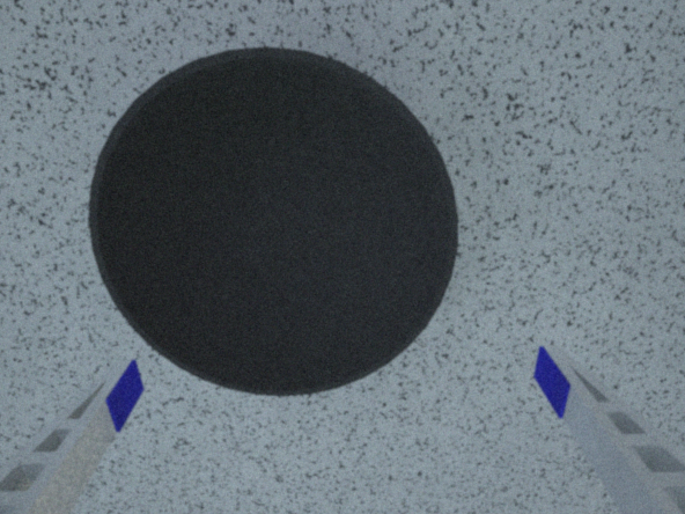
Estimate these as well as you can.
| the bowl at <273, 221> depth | 213 millimetres |
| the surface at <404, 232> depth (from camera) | 197 millimetres |
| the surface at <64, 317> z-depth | 233 millimetres |
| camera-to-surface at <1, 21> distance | 181 millimetres |
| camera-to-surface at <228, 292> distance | 213 millimetres |
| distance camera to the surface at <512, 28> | 189 millimetres |
